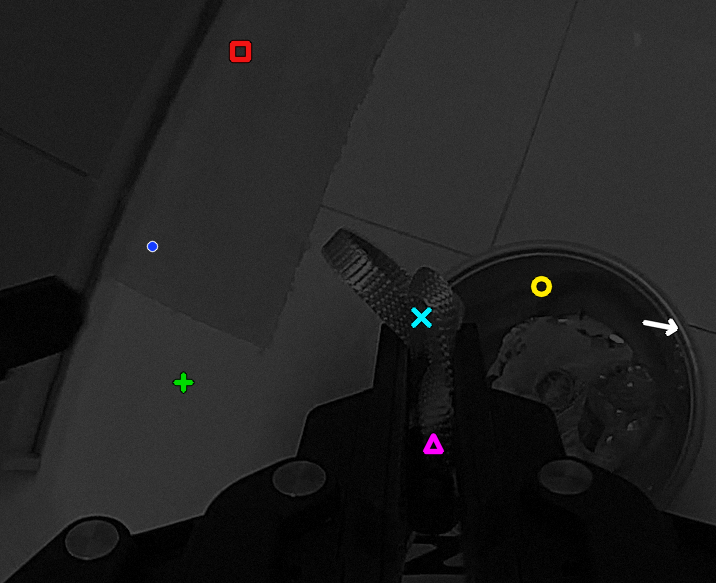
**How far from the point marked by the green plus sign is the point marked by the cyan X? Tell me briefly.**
Straight line: 682 mm.

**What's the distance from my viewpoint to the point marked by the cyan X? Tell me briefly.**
Roughly 118 mm from the viewpoint.

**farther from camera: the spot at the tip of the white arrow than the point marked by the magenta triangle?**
Yes.

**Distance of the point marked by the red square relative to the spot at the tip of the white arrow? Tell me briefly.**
Somewhere around 642 mm.

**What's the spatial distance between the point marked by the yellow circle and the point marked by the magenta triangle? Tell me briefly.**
The distance is about 405 mm.

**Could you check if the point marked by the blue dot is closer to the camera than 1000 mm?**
Yes.

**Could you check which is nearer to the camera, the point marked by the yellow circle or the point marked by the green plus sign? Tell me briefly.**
The point marked by the yellow circle.

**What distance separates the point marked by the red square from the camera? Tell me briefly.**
The point marked by the red square sits about 805 mm away.

